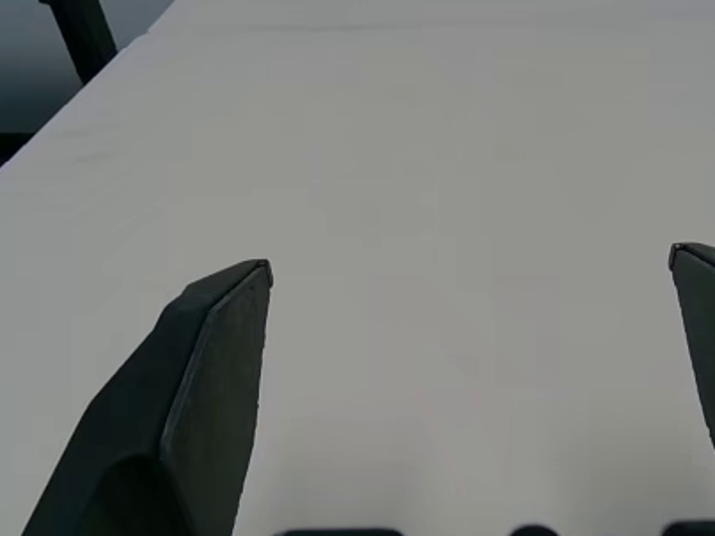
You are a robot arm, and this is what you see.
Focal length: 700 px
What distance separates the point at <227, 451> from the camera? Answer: The z-distance from the camera to the point at <227, 451> is 0.100 metres.
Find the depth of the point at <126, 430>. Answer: By my estimate, the point at <126, 430> is 0.082 metres from the camera.
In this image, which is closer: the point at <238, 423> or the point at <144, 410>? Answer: Weighing the point at <238, 423> against the point at <144, 410> for camera distance, the nearer is the point at <144, 410>.
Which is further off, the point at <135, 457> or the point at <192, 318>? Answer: When the point at <135, 457> and the point at <192, 318> are compared by camera distance, the farther is the point at <192, 318>.
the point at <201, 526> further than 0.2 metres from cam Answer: no
